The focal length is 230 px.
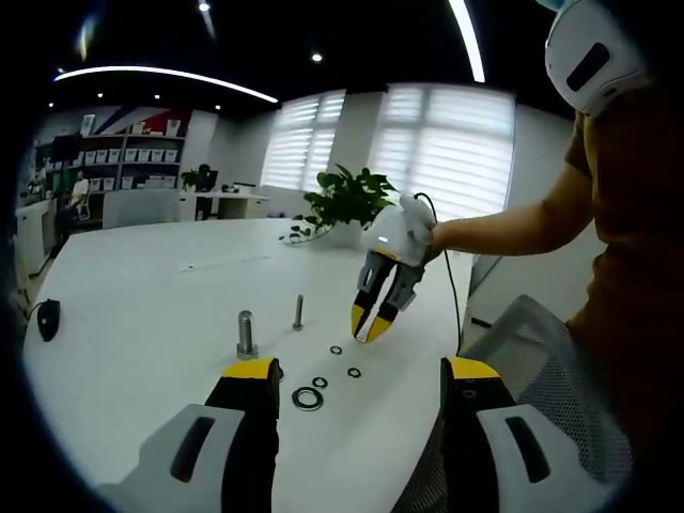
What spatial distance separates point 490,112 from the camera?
1782 mm

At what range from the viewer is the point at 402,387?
0.884ft

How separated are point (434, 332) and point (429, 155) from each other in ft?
7.881

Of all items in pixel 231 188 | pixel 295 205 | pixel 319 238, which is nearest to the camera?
pixel 319 238

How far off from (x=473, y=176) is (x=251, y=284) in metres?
2.404

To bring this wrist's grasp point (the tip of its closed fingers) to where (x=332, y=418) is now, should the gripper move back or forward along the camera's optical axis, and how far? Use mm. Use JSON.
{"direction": "forward", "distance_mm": 88}

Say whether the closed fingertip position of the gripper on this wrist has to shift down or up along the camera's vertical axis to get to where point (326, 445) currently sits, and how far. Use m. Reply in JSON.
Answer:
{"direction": "down", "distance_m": 0.121}

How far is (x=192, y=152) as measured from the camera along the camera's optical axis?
3.177 metres

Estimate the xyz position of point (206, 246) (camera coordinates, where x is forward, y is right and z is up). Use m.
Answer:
(0.625, -0.468, 0.052)

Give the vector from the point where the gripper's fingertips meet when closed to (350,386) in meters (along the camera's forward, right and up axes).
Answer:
(0.143, -0.005, -0.099)

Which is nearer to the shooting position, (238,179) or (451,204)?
(451,204)

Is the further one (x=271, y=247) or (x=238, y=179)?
(x=238, y=179)

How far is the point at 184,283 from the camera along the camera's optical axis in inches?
14.99

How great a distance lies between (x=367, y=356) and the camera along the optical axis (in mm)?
326

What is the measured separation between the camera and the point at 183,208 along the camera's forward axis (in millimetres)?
1651

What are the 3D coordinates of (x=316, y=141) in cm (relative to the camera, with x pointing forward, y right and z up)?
(313.3, -53.3, 187.7)

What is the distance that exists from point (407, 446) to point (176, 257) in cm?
65.9

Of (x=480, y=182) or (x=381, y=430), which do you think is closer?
(x=381, y=430)

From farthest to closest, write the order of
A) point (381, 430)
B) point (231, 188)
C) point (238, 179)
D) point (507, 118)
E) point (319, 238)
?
point (238, 179) > point (231, 188) > point (507, 118) > point (319, 238) > point (381, 430)

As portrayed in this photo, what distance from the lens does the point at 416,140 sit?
2.323 m

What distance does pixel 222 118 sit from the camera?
350.8cm

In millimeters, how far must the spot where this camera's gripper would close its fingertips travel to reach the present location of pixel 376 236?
163

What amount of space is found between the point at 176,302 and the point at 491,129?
111.85 inches

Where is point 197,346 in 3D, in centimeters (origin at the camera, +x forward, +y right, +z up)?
(24.2, -21.1, -11.6)

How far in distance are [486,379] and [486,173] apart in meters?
2.537

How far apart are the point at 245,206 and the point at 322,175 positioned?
2.340 metres

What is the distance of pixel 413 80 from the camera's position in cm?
217.1
